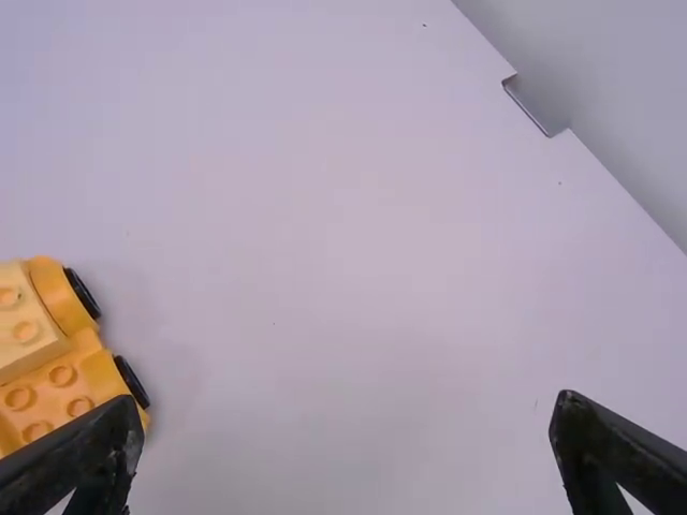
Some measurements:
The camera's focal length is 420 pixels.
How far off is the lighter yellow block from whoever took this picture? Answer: 0.158 meters
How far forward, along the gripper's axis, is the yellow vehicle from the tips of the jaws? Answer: 0.066 meters
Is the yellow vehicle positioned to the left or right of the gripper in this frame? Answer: left
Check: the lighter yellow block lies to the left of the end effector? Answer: yes
